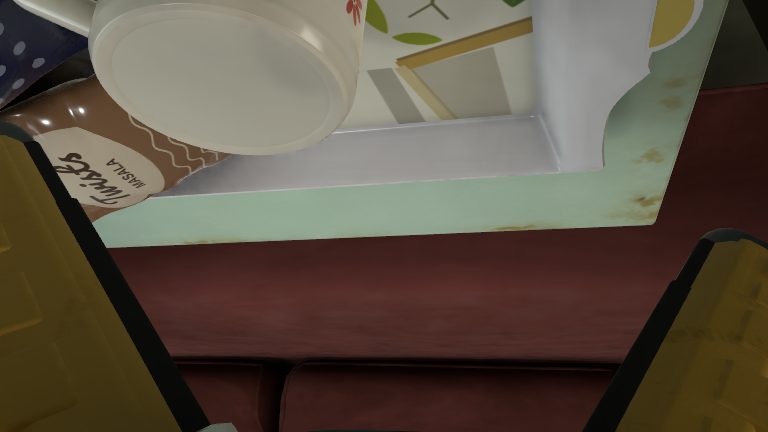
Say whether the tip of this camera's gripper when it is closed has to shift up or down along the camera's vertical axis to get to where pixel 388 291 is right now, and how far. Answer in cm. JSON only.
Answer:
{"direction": "down", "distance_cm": 6.7}

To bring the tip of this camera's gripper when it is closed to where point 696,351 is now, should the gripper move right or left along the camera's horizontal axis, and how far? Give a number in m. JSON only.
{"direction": "right", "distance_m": 0.043}

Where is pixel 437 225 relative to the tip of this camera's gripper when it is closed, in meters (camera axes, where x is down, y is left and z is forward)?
(0.001, -0.041, 0.354)

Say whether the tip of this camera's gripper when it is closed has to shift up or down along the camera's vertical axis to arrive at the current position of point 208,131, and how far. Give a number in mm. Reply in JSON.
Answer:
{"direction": "up", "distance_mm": 32}

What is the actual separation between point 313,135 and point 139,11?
0.063 metres

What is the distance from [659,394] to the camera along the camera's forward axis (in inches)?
3.08

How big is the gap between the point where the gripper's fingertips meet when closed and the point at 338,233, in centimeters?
38.0

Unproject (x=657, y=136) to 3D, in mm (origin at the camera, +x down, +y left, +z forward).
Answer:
(-43, -149, 347)

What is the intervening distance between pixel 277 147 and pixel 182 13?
0.203 feet

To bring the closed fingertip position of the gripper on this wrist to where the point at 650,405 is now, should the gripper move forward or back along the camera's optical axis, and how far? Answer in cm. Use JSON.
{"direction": "back", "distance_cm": 4.2}

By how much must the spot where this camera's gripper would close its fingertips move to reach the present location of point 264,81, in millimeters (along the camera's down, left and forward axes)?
(-42, 31, 54)

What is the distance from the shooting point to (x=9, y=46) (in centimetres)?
24.9

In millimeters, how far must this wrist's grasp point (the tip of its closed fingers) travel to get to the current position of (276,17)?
67

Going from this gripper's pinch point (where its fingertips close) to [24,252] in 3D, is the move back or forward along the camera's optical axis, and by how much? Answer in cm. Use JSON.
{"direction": "back", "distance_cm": 4.1}

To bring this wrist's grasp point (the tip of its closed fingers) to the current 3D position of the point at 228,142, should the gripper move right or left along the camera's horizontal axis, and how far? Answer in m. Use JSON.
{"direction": "left", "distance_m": 0.048}

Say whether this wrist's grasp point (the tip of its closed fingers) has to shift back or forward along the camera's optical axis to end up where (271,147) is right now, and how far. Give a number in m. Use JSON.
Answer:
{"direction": "forward", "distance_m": 0.086}

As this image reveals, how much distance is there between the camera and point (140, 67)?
6.69 inches

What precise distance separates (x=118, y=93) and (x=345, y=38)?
0.220ft

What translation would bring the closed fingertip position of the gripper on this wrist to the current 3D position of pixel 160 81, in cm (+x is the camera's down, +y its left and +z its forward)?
(-4.3, 6.0, 5.7)

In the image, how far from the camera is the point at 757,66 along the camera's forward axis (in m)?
0.813
